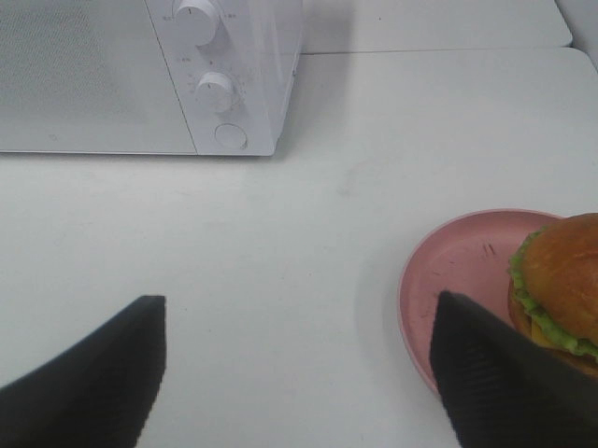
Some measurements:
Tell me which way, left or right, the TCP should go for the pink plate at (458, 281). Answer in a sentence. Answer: To reach the pink plate at (458, 281), the hand has to go right.
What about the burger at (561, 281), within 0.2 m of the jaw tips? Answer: No.
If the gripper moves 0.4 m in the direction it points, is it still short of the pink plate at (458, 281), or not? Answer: No.
